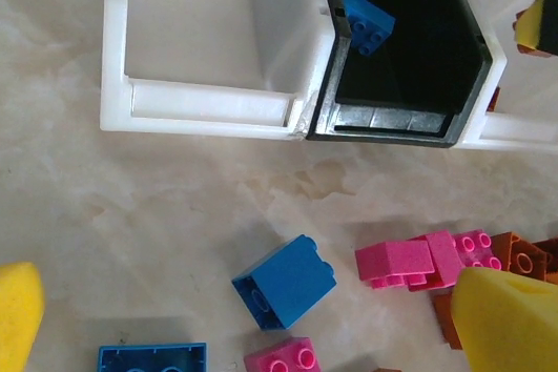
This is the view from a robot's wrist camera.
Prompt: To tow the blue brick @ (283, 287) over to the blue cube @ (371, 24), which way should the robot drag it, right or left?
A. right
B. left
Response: A

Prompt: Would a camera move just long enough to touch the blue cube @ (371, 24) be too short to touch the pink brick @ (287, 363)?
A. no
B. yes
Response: A

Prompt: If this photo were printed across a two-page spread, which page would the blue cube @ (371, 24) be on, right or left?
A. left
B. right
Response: B

